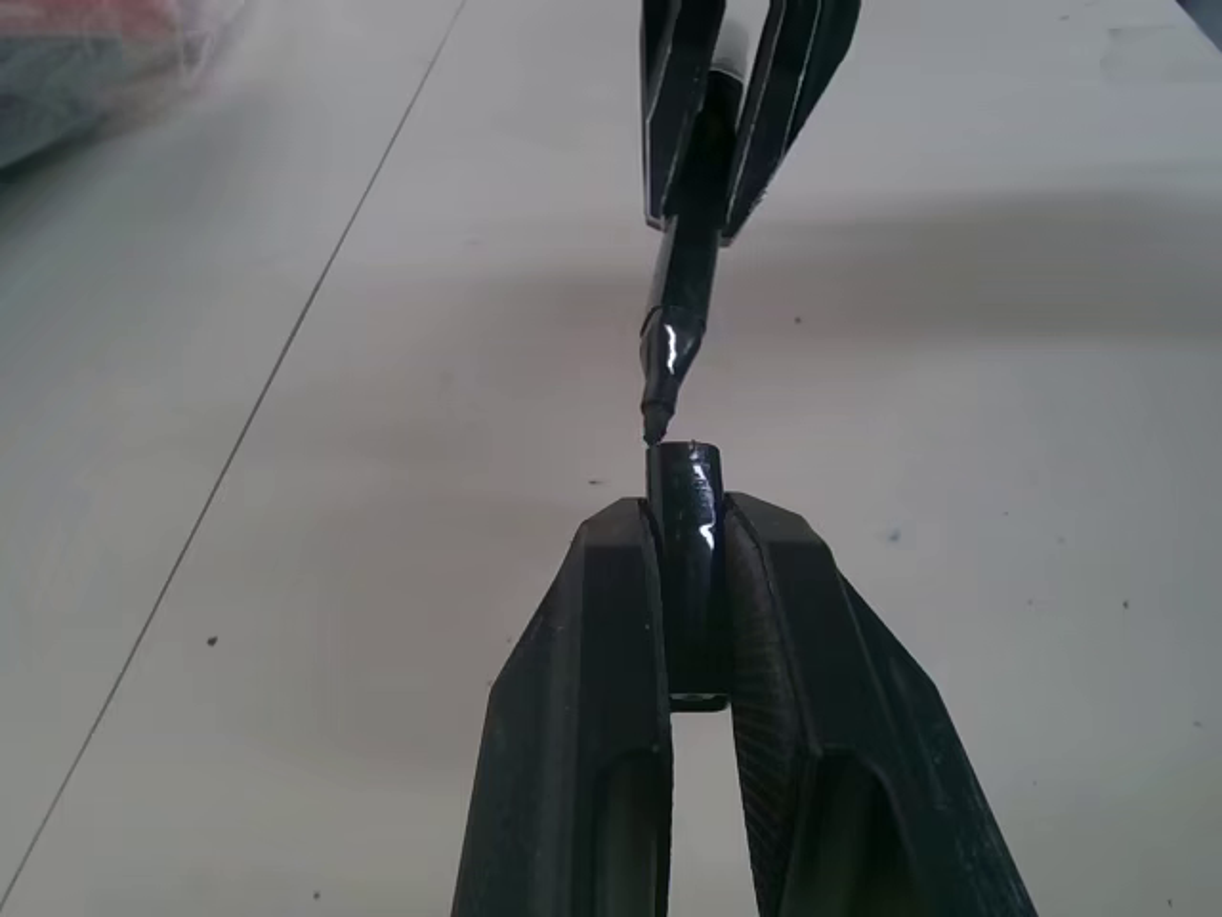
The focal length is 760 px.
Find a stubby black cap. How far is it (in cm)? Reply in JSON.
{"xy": [684, 501], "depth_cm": 9.3}
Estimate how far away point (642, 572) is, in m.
0.07
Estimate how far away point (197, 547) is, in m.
0.22
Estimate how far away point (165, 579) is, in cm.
21.6
